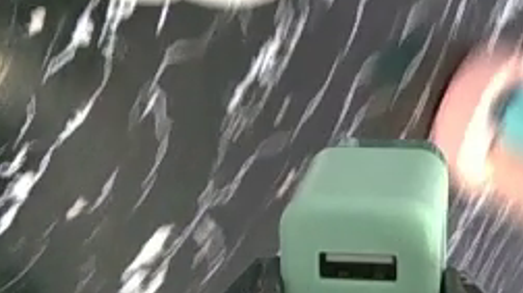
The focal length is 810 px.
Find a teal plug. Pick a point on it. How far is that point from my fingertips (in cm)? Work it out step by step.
Where the fingertips would meet: pixel (366, 285), depth ≈ 14.9 cm
Teal plug: pixel (366, 212), depth ≈ 12.6 cm
Forward = object depth − fingertip depth = 12.6 − 14.9 = -2.3 cm
Right of the fingertips ≈ 0.0 cm
Down from the fingertips ≈ -1.4 cm
Distance = √(forward² + right² + down²) = √((-2.3)² + 0.0² + (-1.4)²) = 2.7 cm
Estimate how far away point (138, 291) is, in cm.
42.0
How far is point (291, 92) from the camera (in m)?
0.45
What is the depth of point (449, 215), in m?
0.65
